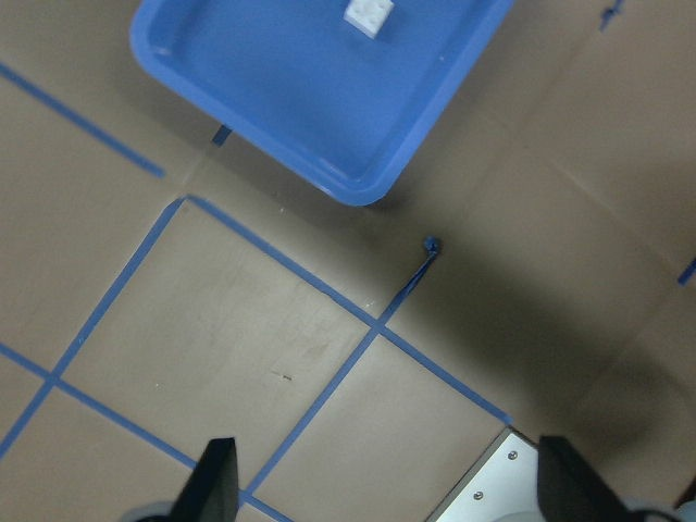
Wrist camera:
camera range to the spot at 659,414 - 59.1 cm
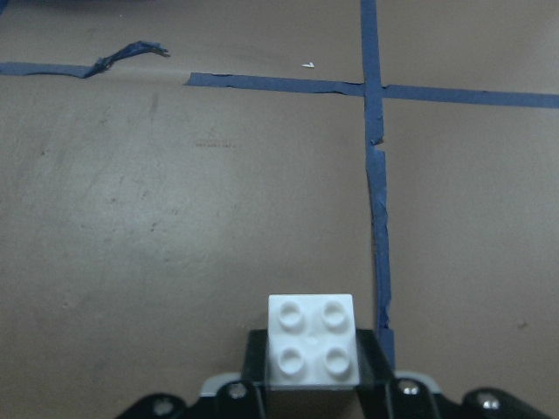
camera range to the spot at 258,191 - 20.0 cm
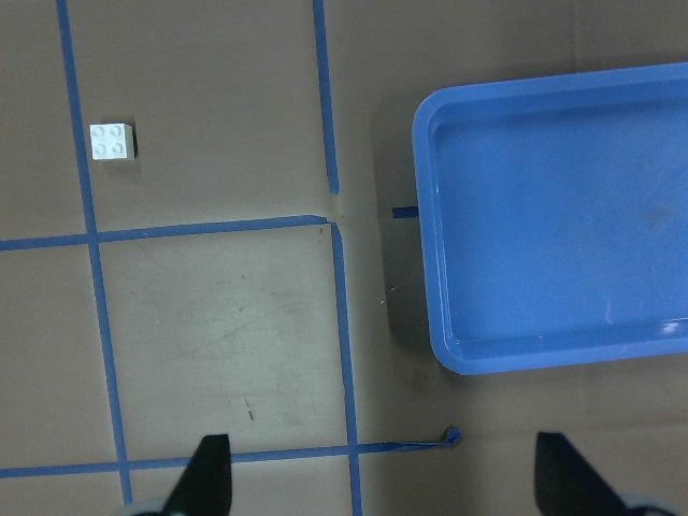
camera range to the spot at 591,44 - 47.4 cm
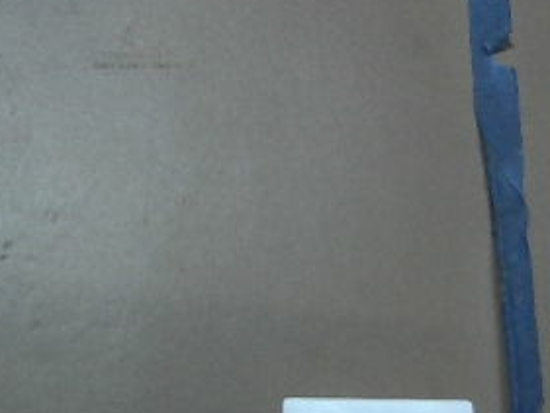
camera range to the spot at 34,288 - 18.8 cm
